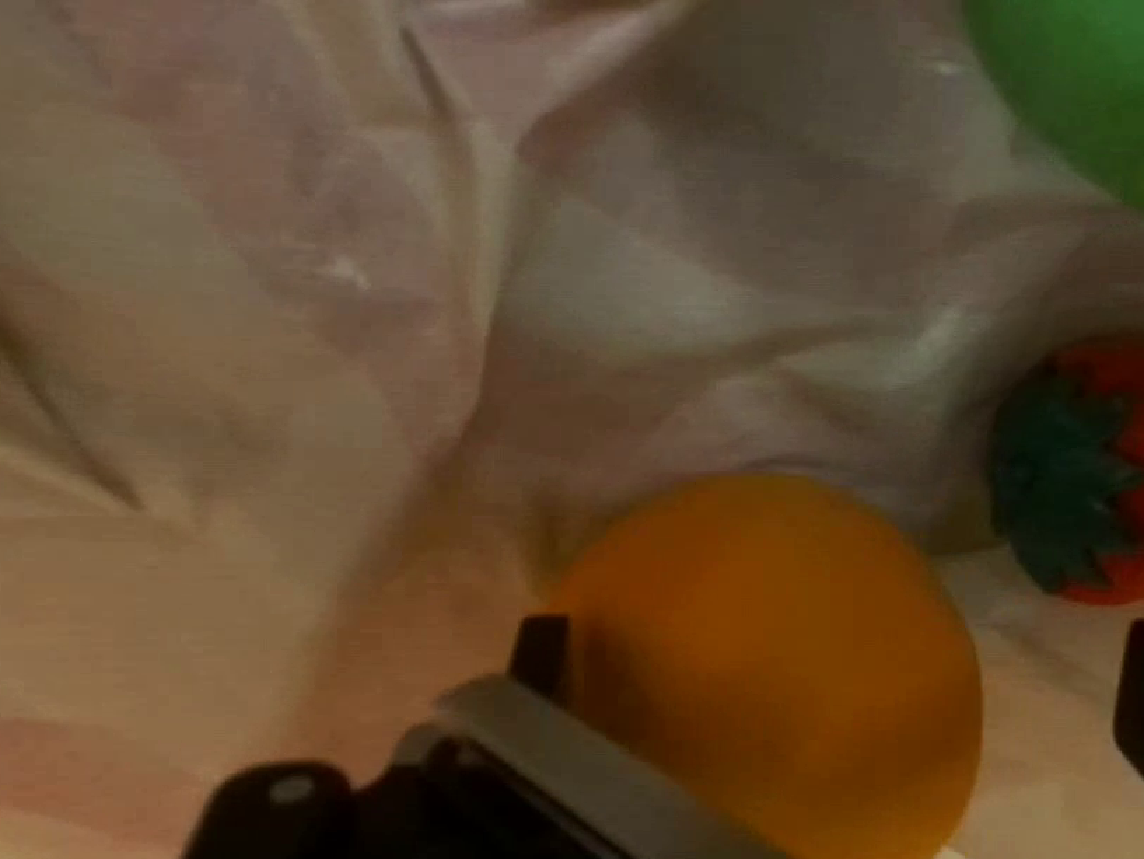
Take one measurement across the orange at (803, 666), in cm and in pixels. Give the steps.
Actual size ~ 7.2 cm
Edges: (599, 527), (975, 784)
Size in the image = sqrt((975 - 599)**2 + (784 - 527)**2) = 455 px
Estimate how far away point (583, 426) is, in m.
0.163
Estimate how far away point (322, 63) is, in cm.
11.7
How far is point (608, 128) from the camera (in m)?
0.132
